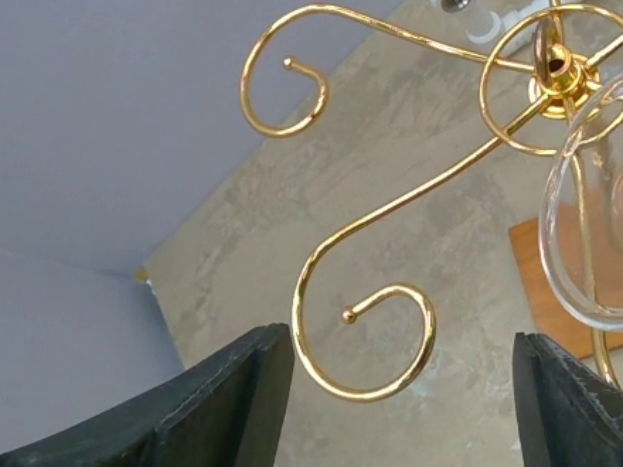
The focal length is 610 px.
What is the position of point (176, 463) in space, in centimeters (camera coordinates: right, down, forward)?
(-1.5, 2.6, 7.5)

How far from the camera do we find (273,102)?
27.73 inches

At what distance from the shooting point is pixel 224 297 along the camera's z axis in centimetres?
70.6

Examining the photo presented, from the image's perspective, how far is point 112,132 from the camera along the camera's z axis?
25.81 inches

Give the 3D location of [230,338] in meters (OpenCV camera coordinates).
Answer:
(-0.083, 0.112, 0.687)

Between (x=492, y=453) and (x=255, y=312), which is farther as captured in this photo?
(x=255, y=312)

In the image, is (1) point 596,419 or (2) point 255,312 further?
(2) point 255,312

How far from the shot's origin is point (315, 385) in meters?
0.607

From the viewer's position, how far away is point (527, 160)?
0.523 m

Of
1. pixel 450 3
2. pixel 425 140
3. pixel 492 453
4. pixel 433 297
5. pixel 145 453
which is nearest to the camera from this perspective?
pixel 145 453

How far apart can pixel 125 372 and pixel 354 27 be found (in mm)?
440

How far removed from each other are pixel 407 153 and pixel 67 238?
1.280ft

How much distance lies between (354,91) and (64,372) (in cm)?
39.9

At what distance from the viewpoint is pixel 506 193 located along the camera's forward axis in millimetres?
529

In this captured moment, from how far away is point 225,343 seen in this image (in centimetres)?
68.9

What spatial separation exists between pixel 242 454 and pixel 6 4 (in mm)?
535

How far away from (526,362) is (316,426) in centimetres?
52.6

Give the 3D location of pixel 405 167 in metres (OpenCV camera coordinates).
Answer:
(0.095, -0.066, 0.601)

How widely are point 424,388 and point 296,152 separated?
29.9 centimetres

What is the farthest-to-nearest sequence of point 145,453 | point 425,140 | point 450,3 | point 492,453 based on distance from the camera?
point 425,140 > point 492,453 > point 450,3 > point 145,453

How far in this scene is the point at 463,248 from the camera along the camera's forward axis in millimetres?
543

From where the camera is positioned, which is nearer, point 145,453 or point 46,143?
point 145,453

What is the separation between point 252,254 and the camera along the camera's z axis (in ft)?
2.286
